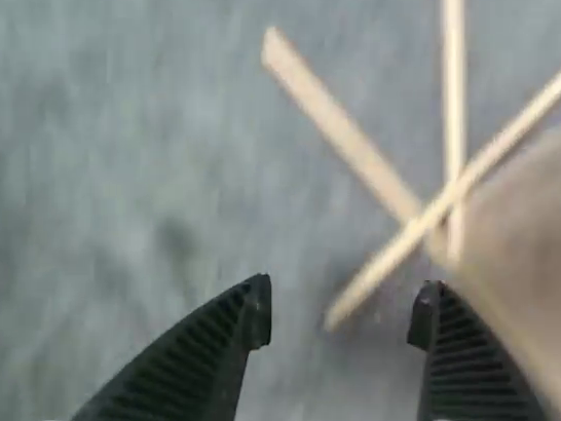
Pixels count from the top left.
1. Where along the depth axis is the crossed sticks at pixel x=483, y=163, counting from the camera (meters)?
0.166 metres
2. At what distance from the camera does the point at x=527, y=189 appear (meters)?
0.164 metres
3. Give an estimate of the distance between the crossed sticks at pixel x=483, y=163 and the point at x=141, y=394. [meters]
0.137 metres
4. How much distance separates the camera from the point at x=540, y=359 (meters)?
0.159 metres
